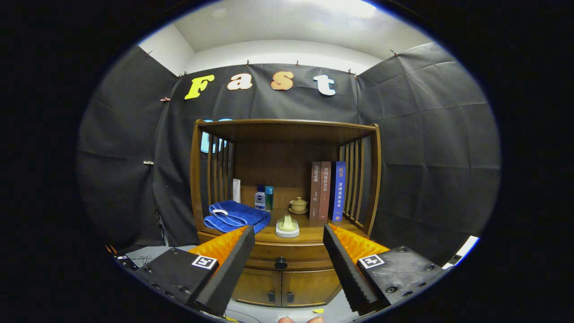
The direct distance between the folded blue towel seen at (236,215) and the point at (362,183) works out to 44.6 cm.
The z-distance from the camera to the white-and-blue bottle seen at (259,198) is 67.3 cm.
Seen from the camera, the point at (357,94) lies at a depth of 116.9 cm.
The distance from the camera to the drawer seen at (281,256) is 37.3 cm.
